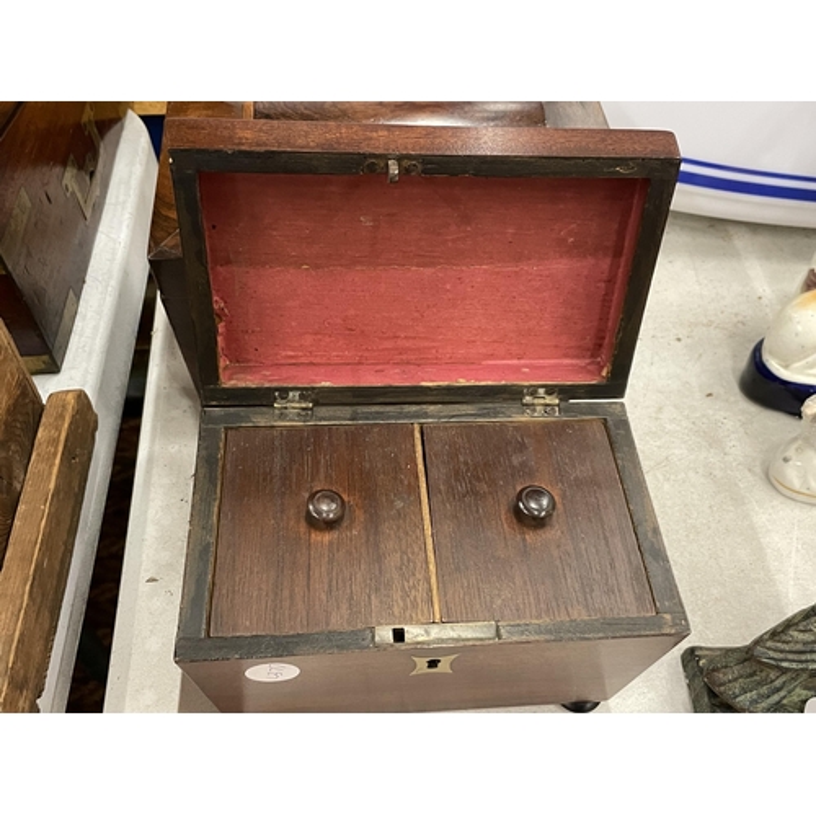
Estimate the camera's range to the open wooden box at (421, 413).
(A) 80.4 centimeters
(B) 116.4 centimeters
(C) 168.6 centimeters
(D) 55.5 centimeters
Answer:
D
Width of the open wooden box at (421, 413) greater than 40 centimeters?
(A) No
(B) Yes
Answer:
A
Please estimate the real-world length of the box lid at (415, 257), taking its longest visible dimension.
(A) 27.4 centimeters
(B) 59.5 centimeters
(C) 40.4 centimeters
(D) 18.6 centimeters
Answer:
D
